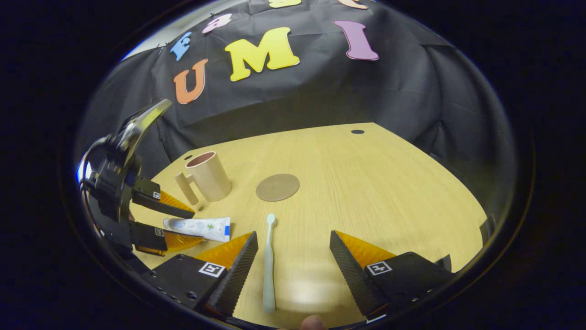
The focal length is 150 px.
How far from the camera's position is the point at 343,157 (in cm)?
35.4

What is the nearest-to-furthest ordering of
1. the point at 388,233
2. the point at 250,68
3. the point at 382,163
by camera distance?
the point at 388,233
the point at 382,163
the point at 250,68

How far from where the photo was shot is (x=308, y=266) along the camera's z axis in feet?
0.45

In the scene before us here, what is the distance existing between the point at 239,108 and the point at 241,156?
0.32m

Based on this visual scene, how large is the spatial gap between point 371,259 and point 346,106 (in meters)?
0.65

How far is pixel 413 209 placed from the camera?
170 mm

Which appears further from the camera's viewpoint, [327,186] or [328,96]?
[328,96]

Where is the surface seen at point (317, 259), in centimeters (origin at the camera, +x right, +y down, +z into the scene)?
(2.8, 12.2, 14.4)

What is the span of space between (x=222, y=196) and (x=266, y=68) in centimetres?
62.1

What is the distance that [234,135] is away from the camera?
0.70m

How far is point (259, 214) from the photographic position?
22.9 centimetres

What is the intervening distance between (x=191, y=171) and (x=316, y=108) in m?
0.56

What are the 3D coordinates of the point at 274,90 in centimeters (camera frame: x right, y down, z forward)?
(-8.6, -39.2, 55.9)

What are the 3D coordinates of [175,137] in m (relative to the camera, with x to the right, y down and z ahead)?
(-0.795, -0.245, 0.724)

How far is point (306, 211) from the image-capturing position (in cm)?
22.2

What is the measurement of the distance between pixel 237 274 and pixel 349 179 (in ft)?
0.85

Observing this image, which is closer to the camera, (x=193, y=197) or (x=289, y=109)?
(x=193, y=197)

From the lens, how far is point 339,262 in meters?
0.10

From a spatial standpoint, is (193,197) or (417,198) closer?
(417,198)

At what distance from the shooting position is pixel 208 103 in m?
0.60

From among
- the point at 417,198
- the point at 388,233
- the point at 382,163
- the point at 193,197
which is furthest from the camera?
the point at 382,163

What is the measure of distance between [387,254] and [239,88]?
30.60 inches

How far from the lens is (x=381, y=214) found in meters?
0.18
